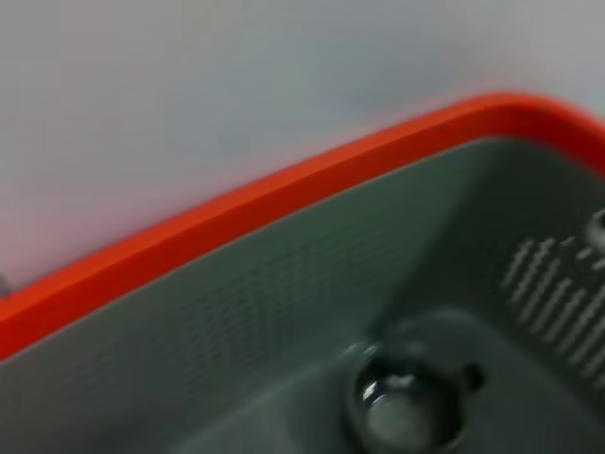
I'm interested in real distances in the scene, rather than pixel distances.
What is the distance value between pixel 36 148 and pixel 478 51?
20.8 cm

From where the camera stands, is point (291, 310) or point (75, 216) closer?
point (75, 216)

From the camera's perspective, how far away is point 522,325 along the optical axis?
392 mm

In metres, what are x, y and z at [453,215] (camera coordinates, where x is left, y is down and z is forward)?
(-0.096, -0.010, 0.354)

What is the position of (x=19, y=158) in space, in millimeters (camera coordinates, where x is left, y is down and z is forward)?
(96, -25, 201)

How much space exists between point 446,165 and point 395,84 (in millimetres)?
67

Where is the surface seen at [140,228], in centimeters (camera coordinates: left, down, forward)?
(6.6, -0.1, 24.5)

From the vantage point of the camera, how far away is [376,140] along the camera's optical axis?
279mm

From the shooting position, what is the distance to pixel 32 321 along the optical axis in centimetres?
22.5

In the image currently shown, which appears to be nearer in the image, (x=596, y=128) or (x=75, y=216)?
(x=75, y=216)

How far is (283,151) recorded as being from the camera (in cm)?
26.1

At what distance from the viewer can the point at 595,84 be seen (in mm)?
370

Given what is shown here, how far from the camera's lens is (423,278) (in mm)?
399

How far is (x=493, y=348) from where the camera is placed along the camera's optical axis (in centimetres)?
40.9

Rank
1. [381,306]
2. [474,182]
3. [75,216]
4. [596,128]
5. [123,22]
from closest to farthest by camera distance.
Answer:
[123,22], [75,216], [596,128], [474,182], [381,306]

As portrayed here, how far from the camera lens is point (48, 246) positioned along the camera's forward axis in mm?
231

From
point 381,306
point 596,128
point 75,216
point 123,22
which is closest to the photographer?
point 123,22

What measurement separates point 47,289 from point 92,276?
0.016 metres

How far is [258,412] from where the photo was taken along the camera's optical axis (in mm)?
382

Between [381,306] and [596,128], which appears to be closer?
[596,128]

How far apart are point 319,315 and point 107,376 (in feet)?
0.444

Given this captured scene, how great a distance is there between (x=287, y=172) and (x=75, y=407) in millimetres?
152

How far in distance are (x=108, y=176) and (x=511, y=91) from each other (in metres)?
0.223
